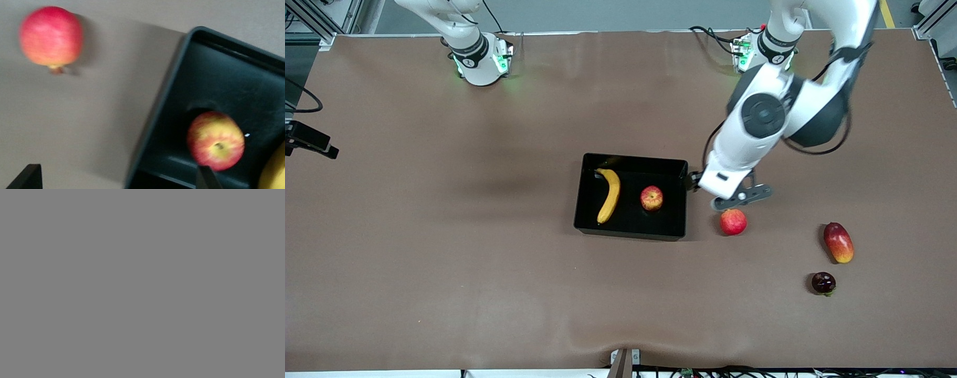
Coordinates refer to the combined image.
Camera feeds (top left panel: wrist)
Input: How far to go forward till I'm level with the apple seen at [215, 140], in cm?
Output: The apple seen at [215, 140]: 15.5 cm.
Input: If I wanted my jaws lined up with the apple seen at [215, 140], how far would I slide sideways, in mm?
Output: Estimate: 108 mm right.
